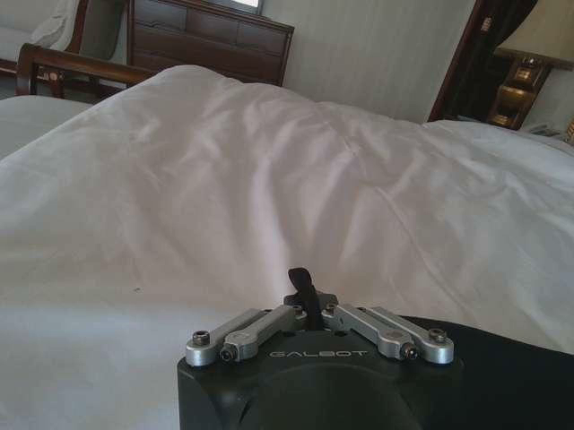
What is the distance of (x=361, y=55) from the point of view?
10.505 feet

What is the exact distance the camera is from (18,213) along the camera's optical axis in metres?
0.28

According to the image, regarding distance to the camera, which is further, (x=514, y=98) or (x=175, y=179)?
(x=514, y=98)

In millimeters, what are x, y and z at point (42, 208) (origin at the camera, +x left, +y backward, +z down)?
(203, -290, -10)

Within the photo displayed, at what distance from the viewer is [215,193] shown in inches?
16.45

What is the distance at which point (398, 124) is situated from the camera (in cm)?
127.8

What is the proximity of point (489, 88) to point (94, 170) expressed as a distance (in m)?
3.69

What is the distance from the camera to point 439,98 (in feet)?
11.08

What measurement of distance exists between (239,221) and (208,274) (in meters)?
0.10

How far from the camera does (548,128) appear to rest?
1978 millimetres

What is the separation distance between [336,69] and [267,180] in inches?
121.30

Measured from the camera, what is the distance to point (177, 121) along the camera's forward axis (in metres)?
0.63

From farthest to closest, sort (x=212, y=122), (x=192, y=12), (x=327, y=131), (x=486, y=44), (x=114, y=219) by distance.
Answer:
(x=486, y=44) → (x=192, y=12) → (x=327, y=131) → (x=212, y=122) → (x=114, y=219)

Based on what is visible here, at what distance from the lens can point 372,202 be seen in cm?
50.8

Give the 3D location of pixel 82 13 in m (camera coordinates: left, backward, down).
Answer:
(1.285, -2.184, -1.284)

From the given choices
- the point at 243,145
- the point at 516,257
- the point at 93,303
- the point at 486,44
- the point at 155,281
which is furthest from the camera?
the point at 486,44

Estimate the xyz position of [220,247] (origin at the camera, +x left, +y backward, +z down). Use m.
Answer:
(0.064, -0.334, 0.026)

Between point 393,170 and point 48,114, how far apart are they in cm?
100.6

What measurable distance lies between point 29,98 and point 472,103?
342.5 centimetres

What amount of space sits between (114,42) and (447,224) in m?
3.05

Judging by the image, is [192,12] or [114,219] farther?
[192,12]

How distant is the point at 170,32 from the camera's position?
98.76 inches

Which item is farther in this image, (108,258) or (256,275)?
(256,275)
